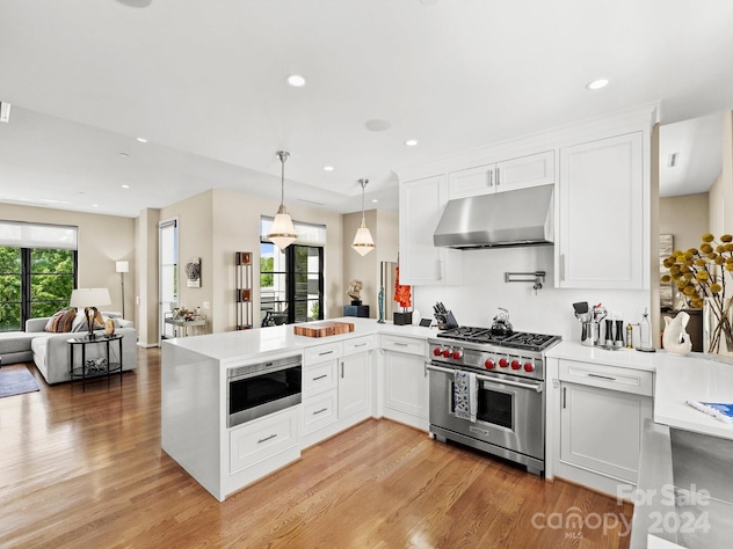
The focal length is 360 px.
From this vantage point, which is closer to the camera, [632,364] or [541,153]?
[632,364]

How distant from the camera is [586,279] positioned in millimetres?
2808

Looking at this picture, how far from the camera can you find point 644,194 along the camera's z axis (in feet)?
8.43

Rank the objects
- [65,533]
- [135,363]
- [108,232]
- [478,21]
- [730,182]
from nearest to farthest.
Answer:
[478,21], [65,533], [730,182], [135,363], [108,232]

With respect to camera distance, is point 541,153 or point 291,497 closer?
point 291,497

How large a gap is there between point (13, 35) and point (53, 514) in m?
2.68

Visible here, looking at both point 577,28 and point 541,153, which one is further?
point 541,153

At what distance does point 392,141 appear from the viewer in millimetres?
3188

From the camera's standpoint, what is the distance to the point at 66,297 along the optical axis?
7.65 meters

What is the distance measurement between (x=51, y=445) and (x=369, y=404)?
2.80m

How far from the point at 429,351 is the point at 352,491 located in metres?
1.29

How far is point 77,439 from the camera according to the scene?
10.6ft

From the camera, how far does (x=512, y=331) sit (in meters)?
3.25

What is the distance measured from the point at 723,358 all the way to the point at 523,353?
3.62 feet

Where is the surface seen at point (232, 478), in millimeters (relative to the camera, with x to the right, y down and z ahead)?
(-884, 1353, 2400)

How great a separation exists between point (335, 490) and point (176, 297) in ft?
18.0

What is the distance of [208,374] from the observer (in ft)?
7.98

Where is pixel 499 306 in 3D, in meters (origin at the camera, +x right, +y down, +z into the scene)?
(1.28, 0.31, 3.50)

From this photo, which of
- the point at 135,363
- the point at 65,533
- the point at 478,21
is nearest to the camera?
the point at 478,21

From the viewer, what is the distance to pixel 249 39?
1.83 m

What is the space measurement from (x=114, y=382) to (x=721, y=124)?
726cm

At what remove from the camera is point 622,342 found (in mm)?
2716

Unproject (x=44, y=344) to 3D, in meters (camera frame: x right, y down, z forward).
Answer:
(-4.46, 0.97, 5.03)
